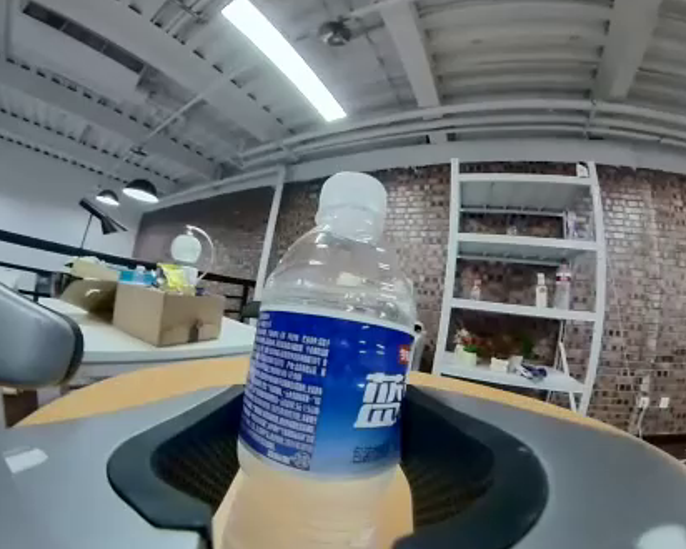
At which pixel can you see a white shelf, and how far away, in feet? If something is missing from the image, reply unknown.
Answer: (523, 278), 6 feet
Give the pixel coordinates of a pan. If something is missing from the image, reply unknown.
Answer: unknown
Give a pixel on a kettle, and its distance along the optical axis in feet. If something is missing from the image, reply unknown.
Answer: unknown
